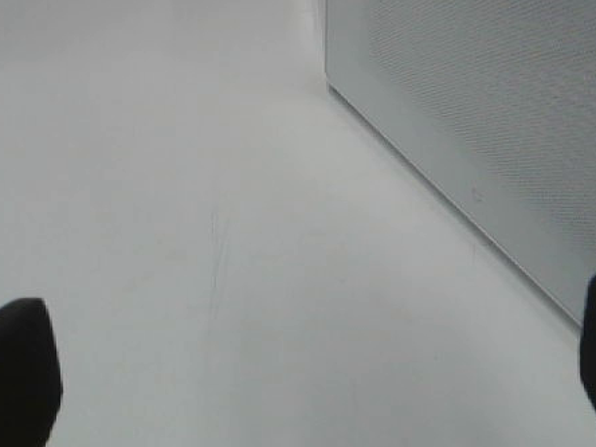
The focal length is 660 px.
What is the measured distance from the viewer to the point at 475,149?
395 mm

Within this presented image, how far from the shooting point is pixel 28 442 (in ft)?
0.375

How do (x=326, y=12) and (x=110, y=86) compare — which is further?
(x=110, y=86)

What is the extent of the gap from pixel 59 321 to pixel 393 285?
20.3 cm

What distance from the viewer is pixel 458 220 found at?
44.4 cm

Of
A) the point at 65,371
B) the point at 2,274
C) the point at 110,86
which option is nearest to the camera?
the point at 65,371

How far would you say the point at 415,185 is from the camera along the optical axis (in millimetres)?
464

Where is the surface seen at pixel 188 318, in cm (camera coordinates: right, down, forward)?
(-6.5, 5.7, 40.8)

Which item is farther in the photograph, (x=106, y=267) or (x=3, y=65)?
(x=3, y=65)

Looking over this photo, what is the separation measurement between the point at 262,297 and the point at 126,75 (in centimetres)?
24.7

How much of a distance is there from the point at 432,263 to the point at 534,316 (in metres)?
0.068

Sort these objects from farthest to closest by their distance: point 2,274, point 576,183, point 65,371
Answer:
point 2,274 → point 65,371 → point 576,183

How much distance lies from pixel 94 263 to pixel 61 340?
0.054m

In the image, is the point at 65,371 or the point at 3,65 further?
the point at 3,65

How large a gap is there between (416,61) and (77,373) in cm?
27.2

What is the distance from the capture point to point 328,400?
373 millimetres

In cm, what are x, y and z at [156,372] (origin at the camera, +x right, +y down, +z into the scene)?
(-8.0, 8.4, 38.8)

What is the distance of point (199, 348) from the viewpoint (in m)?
0.396

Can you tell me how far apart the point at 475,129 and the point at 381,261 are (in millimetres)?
103

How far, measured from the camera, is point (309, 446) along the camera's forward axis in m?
0.358

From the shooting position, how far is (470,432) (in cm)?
35.8

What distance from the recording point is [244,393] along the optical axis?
0.377 metres

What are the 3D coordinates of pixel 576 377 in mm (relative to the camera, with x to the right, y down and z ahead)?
(155, 86, 374)
